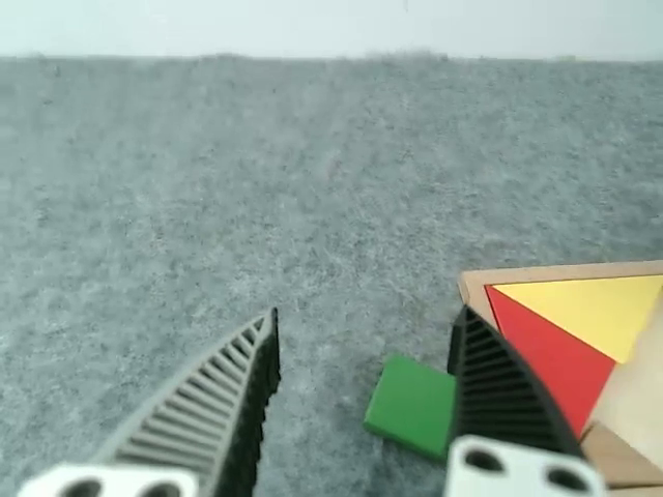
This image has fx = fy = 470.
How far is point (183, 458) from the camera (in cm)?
7.8
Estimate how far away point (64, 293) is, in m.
0.221
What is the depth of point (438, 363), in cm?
20.8
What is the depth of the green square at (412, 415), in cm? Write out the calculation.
Real span ≈ 3.3 cm
Endpoints: (401, 444), (431, 368)
Apparent span = √((431 − 401)² + (444 − 368)²) = 82 px
Distance = focal length × real span ÷ apparent span = 470 × 3.3 ÷ 82 = 18.9 cm
